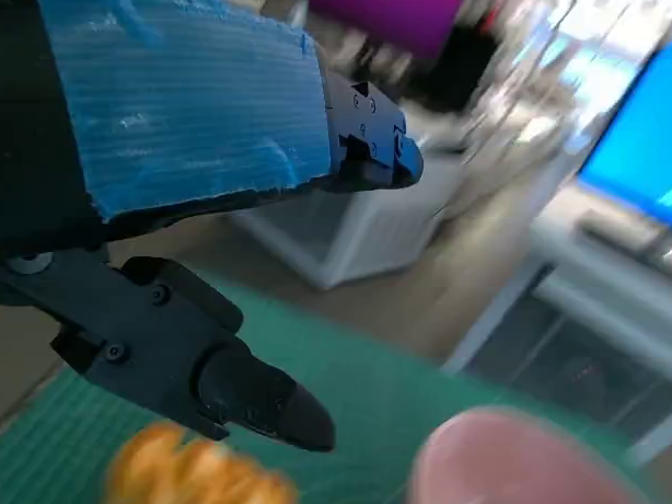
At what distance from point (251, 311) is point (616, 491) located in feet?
1.112

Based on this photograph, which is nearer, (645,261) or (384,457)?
(384,457)

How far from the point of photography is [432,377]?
0.469m

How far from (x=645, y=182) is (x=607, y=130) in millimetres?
151

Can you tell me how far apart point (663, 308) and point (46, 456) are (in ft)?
3.516

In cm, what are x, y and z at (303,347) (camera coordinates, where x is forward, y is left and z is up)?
(43.2, 3.2, -9.6)

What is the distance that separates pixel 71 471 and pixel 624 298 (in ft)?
3.423

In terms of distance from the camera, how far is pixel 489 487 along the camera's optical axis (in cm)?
31.6

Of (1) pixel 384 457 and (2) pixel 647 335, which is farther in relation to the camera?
(2) pixel 647 335

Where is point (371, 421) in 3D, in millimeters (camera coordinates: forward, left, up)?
(385, -32, -152)

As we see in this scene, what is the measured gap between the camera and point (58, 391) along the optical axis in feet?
0.972

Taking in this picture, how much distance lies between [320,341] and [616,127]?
0.932 metres

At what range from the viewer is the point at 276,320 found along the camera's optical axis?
0.452m

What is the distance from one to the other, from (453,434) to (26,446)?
10.83 inches

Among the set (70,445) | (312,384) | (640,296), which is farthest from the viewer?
(640,296)

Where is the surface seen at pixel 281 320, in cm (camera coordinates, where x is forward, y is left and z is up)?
(45.5, 5.7, -7.2)

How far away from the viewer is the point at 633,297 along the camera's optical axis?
0.924 metres

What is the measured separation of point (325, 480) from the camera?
1.052 ft

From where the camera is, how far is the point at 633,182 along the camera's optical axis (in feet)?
3.308

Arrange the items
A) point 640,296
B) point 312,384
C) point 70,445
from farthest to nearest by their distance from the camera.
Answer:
point 640,296 → point 312,384 → point 70,445

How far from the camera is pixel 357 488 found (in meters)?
0.325

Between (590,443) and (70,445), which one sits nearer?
(70,445)

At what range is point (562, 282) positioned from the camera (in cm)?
98.2
